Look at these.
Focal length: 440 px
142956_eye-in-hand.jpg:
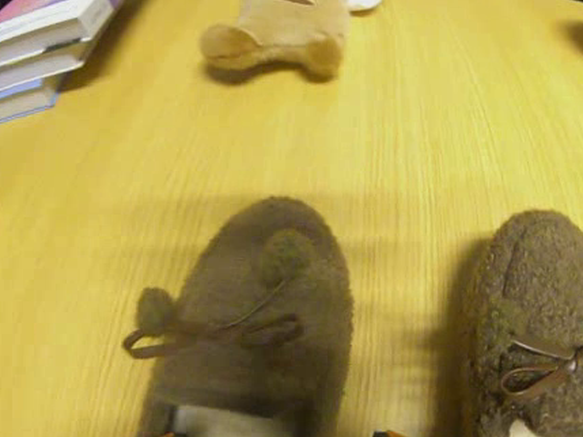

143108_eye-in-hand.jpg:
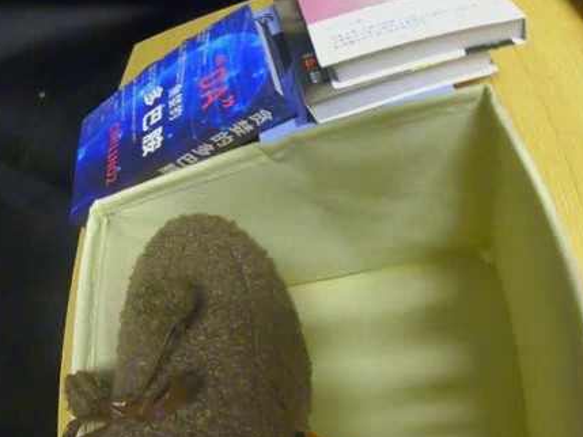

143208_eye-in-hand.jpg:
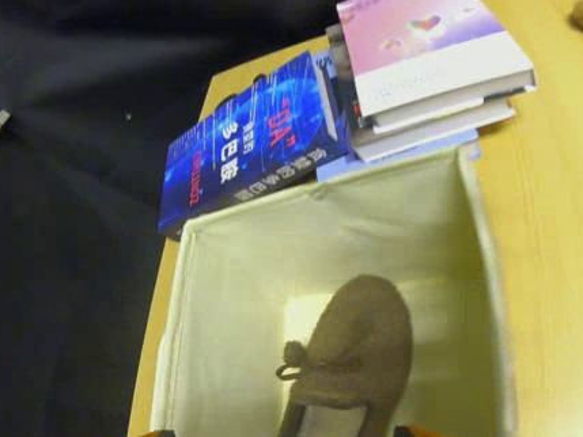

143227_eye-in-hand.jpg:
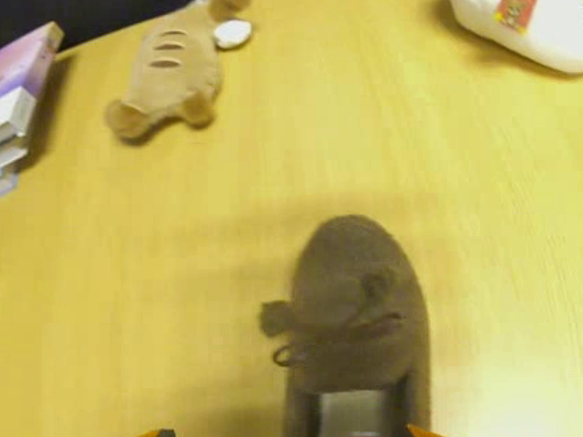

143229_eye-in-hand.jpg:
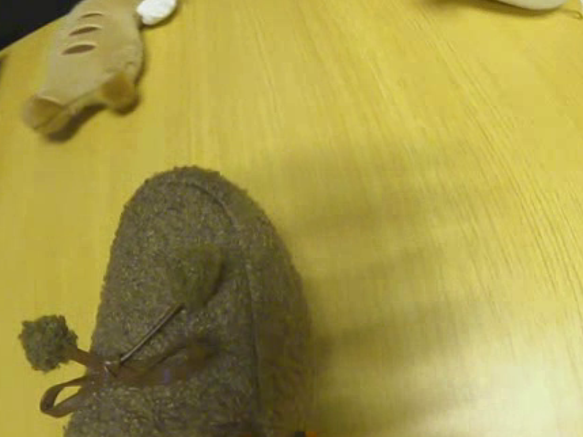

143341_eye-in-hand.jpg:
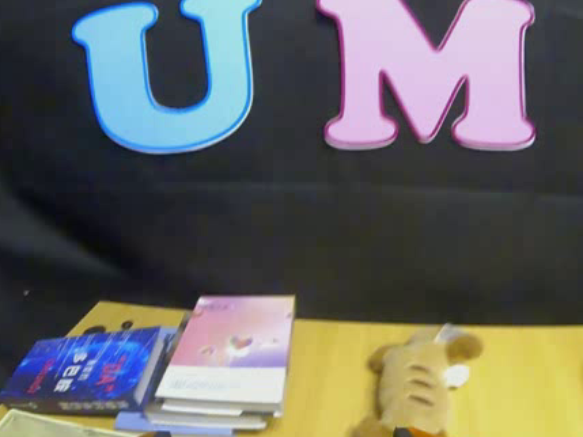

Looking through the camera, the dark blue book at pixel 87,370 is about 58.5 centimeters away.
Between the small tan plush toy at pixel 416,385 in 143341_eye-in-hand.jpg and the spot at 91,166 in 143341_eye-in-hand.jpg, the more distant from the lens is the spot at 91,166 in 143341_eye-in-hand.jpg.
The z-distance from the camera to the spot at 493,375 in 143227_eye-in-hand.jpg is 25.7 centimeters.
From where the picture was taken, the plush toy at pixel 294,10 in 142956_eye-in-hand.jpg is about 33.6 centimeters away.
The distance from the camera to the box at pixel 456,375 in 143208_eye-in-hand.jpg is 31.9 centimeters.
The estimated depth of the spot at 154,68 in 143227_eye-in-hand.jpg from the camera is 42.6 centimeters.
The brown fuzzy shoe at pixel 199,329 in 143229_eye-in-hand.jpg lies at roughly 14.5 centimeters from the camera.
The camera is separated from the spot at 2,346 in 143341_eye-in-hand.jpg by 94.1 centimeters.
